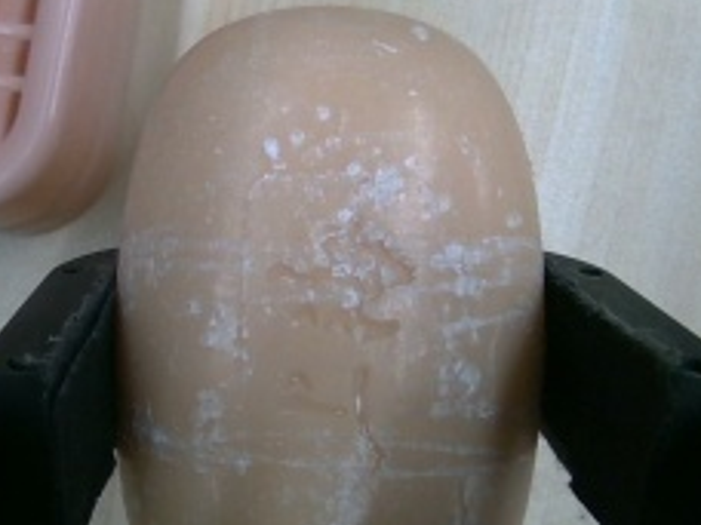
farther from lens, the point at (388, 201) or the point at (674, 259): the point at (674, 259)
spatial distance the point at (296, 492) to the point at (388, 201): 3.4 cm
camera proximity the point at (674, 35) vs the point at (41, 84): the point at (41, 84)
